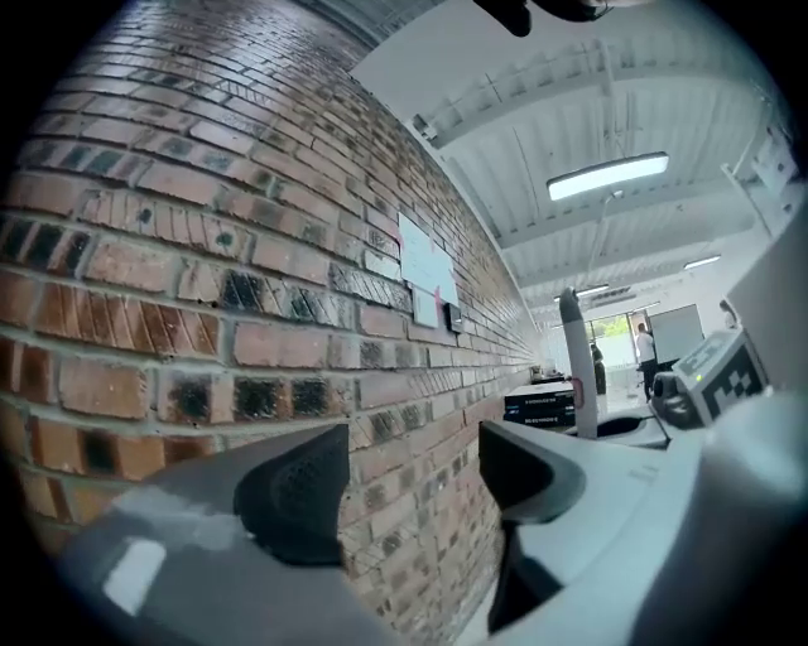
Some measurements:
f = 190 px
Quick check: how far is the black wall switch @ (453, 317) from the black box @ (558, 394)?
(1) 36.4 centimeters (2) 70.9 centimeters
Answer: 2
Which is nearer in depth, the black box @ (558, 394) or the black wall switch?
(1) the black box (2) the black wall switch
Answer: 2
